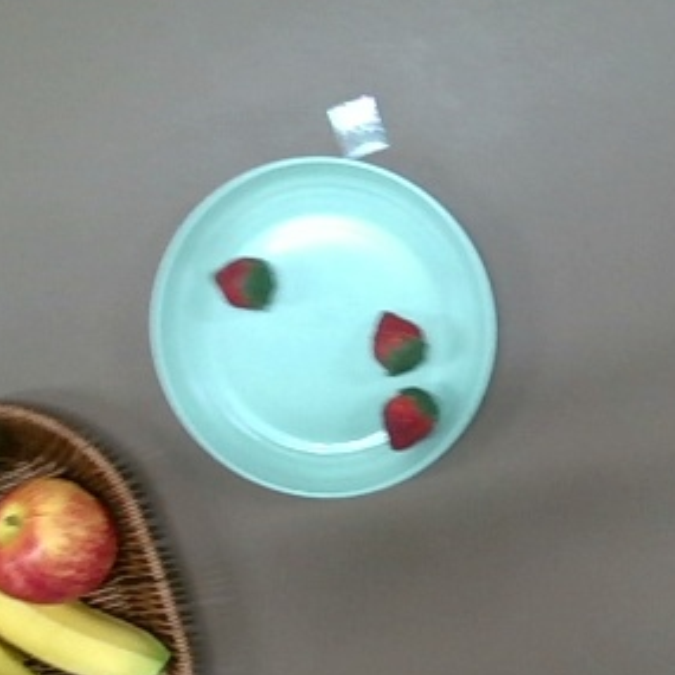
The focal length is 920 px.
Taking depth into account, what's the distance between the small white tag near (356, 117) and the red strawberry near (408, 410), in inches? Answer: Approximately 6.7 in.
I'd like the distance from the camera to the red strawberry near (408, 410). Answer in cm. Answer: Approximately 52.7 cm.
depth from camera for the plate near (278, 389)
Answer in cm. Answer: Approximately 55.9 cm.
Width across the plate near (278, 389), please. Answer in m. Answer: Approximately 0.202 m.
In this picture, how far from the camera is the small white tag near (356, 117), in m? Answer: Approximately 0.524 m.
